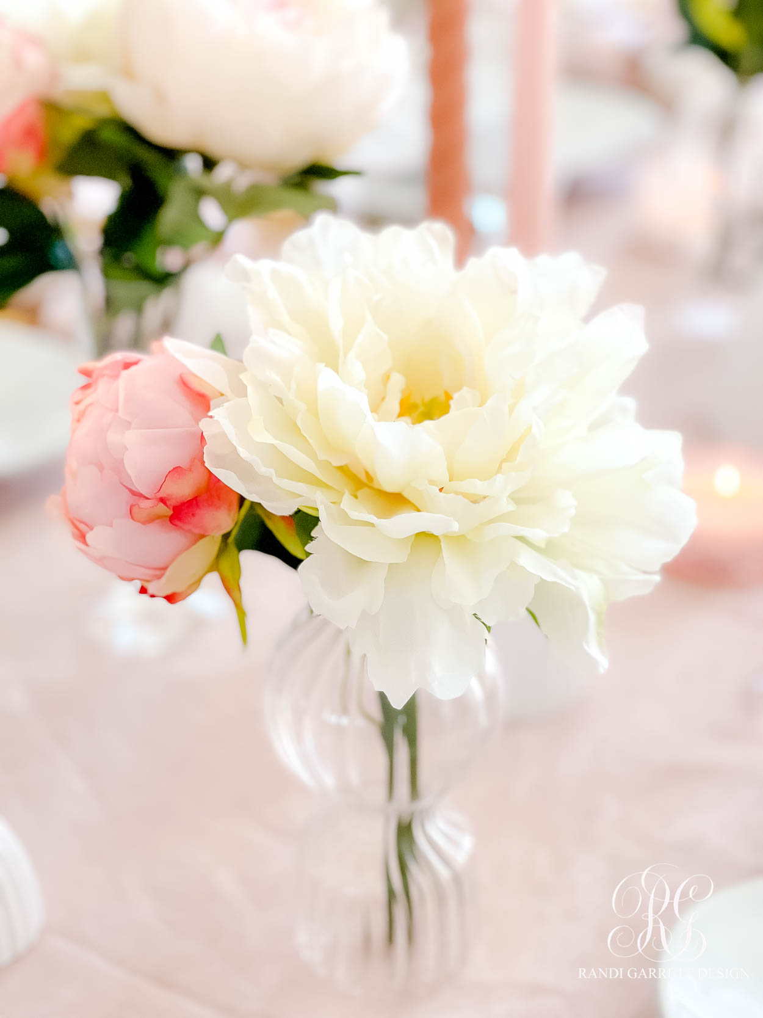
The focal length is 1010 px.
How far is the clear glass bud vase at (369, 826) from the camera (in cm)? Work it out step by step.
Edges: (304, 611), (427, 987)
Real span ~ 15.3 cm
Apparent span = sqrt((427 - 304)**2 + (987 - 611)**2) = 396 px
Depth = focal length * real span / apparent span = 1010 * 15.3 / 396 = 39.0 cm
